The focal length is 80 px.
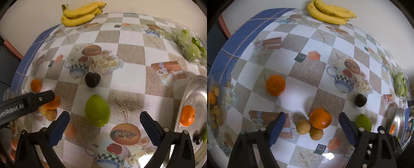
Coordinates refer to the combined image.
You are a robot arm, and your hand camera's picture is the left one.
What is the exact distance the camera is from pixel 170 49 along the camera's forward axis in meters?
0.159

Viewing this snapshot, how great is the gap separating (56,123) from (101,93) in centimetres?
9.7

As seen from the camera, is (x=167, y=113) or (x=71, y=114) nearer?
(x=167, y=113)

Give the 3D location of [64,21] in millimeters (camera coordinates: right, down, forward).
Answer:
(-179, -291, 274)

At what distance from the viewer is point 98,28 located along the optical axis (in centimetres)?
23.8

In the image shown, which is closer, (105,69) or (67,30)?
(105,69)

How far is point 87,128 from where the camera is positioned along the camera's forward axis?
133 mm

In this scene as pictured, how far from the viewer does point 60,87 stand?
0.179m

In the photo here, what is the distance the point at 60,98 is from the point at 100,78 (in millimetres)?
100

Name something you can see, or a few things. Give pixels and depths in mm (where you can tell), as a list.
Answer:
- lime (97, 110): 111 mm
- bananas (80, 15)
- steel tray (199, 92)

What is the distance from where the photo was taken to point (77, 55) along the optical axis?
0.203 m

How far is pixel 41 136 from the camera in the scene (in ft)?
0.157

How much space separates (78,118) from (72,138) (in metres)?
0.045

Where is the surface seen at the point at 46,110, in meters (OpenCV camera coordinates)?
(-0.124, 0.055, 0.143)

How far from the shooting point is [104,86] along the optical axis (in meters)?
0.157

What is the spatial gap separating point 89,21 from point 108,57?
0.832ft

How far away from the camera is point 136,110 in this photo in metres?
0.129

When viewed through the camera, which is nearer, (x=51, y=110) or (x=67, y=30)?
(x=51, y=110)
